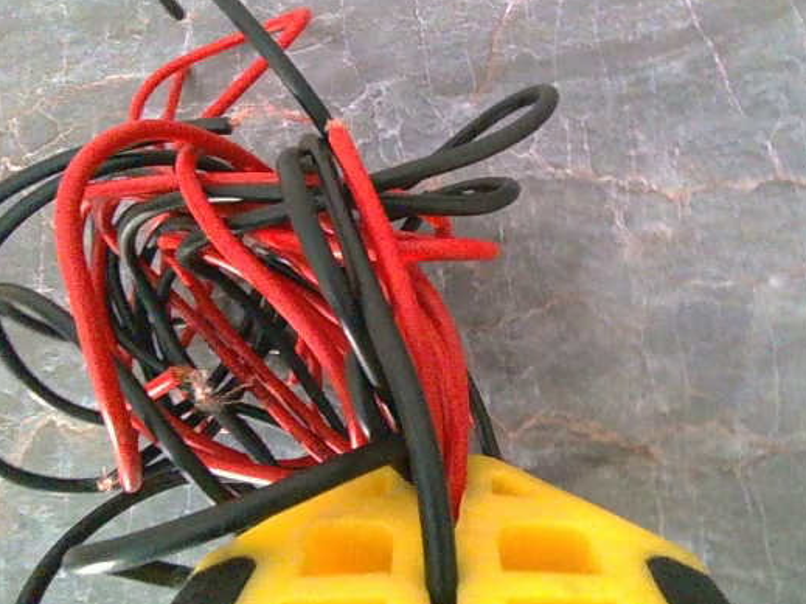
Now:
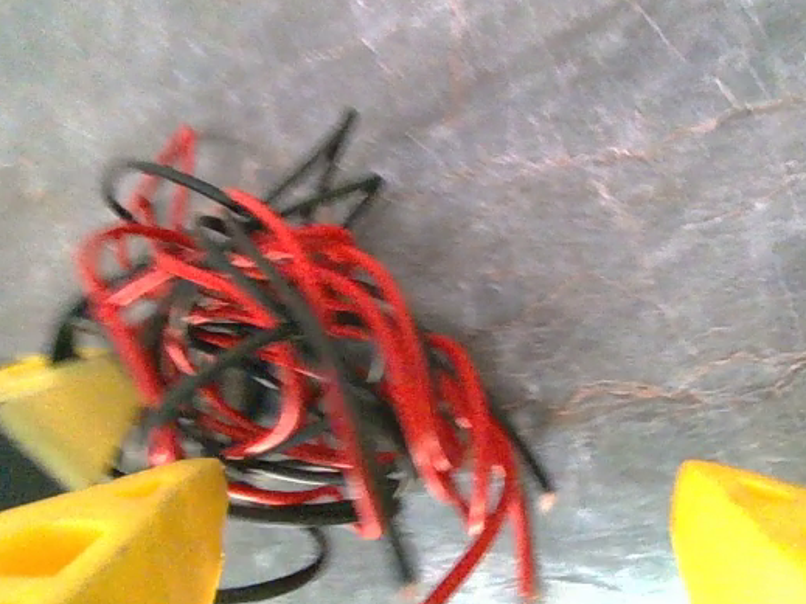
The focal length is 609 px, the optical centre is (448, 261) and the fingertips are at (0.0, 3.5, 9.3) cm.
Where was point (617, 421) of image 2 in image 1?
[563, 457]
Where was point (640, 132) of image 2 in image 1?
[674, 171]
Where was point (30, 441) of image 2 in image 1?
out of view
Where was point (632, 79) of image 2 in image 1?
[682, 115]
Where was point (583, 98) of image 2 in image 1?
[625, 118]
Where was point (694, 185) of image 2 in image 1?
[714, 241]
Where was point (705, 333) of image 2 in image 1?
[682, 393]
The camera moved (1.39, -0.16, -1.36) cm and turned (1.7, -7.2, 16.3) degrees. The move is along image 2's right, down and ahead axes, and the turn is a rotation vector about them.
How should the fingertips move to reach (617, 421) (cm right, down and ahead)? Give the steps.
In image 1: (563, 457)
Lens distortion: small
Corrected for the turn = (563, 457) rotated by (-1.7, 7.2, -16.3) degrees = (701, 431)
Parallax in x = 701 - 617 = 84 px
Pixels from centre = 701 - 448 = 253 px
Depth = (focal length * move right - pixels from centre * move ahead) / parallax = (609 * 1.39 - 253 * (-1.36)) / 84 = (846.51 - (-344.08)) / 84 = 1190.59 / 84 = 14.2 cm
Right of the camera = (x - centre x) * depth / focal length = (617 - 448) * 14.2 / 609 = 3.9 cm
Down from the camera = (y - centre y) * depth / focal length = (421 - 261) * 14.2 / 609 = 3.7 cm
From the fingertips = (right, down, depth) - fingertips = (3.9, 3.7, 14.2) - (0.0, 3.5, 9.3) = (3.9, 0.2, 4.9) cm
Would closing now pinch that exact spot? no
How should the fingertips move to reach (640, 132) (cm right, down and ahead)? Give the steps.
In image 1: (674, 171)
Lens distortion: small
Corrected for the turn = (674, 171) rotated by (-1.7, 7.2, -16.3) degrees = (729, 111)
Parallax in x = 729 - 640 = 89 px
Pixels from centre = 729 - 448 = 281 px
Depth = (focal length * move right - pixels from centre * move ahead) / parallax = (609 * 1.39 - 281 * (-1.36)) / 89 = (846.51 - (-382.16)) / 89 = 1228.67 / 89 = 13.8 cm
Right of the camera = (x - centre x) * depth / focal length = (640 - 448) * 13.8 / 609 = 4.4 cm
Down from the camera = (y - centre y) * depth / focal length = (132 - 261) * 13.8 / 609 = -2.9 cm
From the fingertips = (right, down, depth) - fingertips = (4.4, -2.9, 13.8) - (0.0, 3.5, 9.3) = (4.4, -6.4, 4.5) cm
Would closing now pinch that exact spot? no
